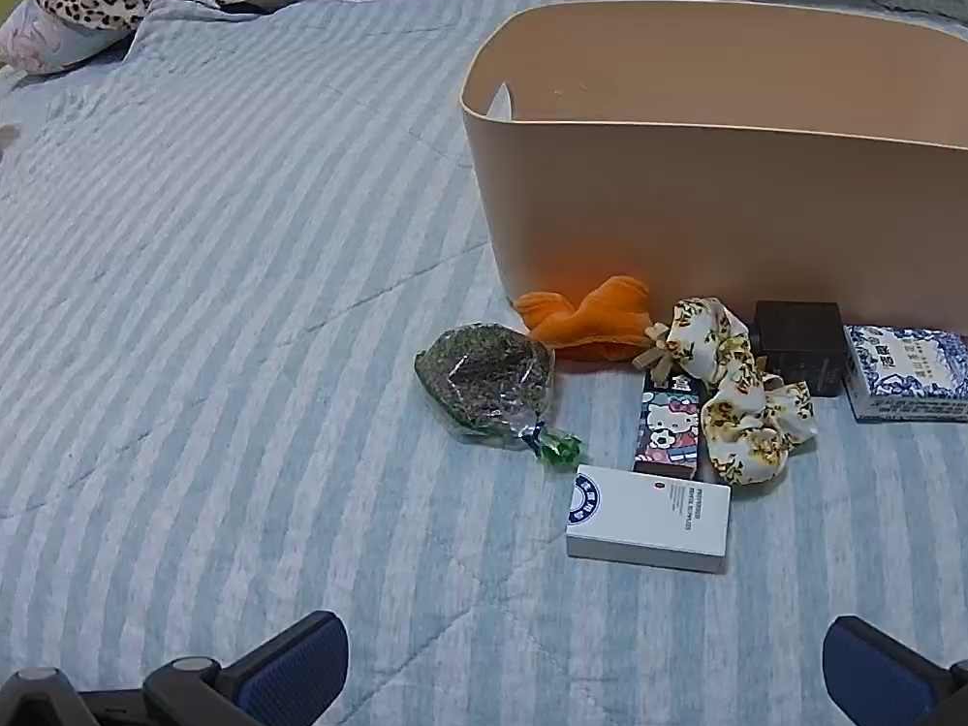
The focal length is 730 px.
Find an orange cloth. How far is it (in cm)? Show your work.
Location: (588, 314)
Endpoints: (528, 334), (649, 311)
Apparent span = sqrt((649 - 528)**2 + (334 - 311)**2) = 123 px
Real span ~ 5.5 cm
Distance = focal length * real span / apparent span = 730 * 5.5 / 123 = 32.6 cm
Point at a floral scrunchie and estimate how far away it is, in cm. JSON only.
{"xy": [743, 406], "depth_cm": 28.3}
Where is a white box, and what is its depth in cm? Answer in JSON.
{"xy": [651, 518], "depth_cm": 27.1}
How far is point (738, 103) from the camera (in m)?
0.436
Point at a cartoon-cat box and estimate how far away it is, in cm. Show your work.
Location: (671, 430)
Endpoints: (640, 423), (699, 429)
Apparent span = sqrt((699 - 640)**2 + (429 - 423)**2) = 59 px
Real span ~ 2.4 cm
Distance = focal length * real span / apparent span = 730 * 2.4 / 59 = 29.7 cm
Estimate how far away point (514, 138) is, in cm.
27.7
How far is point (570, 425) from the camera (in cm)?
31.9
